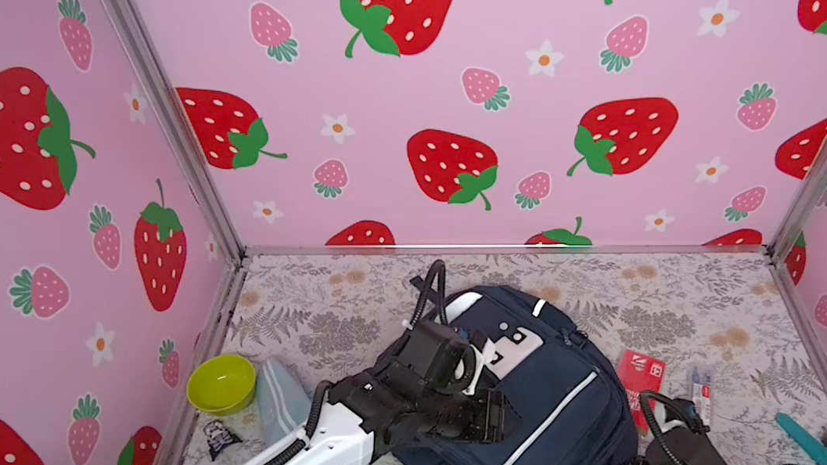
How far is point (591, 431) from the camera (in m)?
0.886
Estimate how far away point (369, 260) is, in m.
1.232
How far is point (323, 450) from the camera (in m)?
0.518
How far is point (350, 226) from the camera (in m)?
1.243
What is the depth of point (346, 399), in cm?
57.1
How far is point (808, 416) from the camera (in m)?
0.993
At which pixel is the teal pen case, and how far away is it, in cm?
(796, 431), 96.9 cm
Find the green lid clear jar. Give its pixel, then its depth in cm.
(235, 382), 99.5 cm
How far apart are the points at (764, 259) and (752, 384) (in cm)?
34.7
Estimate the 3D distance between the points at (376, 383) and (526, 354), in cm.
42.8
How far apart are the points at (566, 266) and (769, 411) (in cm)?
47.3
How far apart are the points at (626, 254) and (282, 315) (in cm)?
73.5
